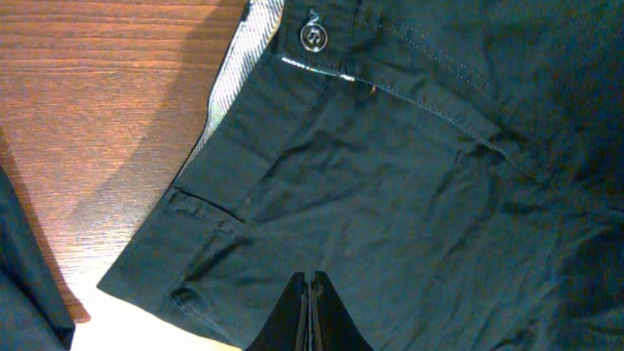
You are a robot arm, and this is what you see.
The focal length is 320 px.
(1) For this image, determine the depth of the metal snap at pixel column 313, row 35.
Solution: roughly 17.5 cm
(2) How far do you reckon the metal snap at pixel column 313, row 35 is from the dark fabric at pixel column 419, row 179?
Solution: roughly 11.9 cm
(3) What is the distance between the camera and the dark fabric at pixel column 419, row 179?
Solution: roughly 22.1 cm
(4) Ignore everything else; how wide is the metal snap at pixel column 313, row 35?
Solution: roughly 1.5 cm
